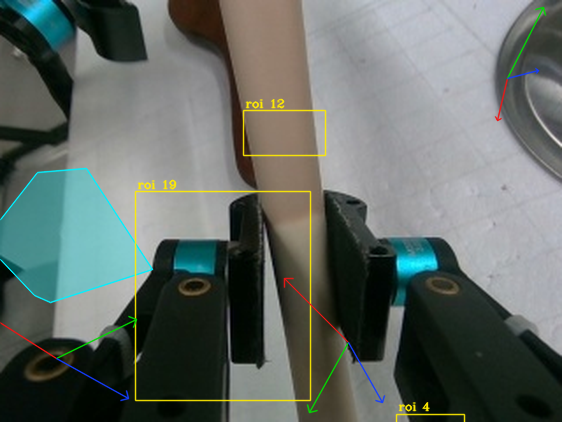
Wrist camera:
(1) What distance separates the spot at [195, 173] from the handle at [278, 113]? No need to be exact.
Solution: 13 cm.
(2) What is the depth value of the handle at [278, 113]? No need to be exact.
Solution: 8 cm.
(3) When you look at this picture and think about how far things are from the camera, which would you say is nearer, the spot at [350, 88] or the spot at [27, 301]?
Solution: The spot at [350, 88].
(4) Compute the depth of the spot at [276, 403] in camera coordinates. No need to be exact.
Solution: 14 cm.
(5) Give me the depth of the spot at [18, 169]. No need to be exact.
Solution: 140 cm.
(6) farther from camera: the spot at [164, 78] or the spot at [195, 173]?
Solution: The spot at [164, 78].
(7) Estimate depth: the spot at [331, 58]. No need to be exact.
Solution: 21 cm.
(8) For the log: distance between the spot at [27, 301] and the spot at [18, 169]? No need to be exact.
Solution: 142 cm.
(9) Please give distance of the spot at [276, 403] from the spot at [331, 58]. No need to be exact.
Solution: 17 cm.
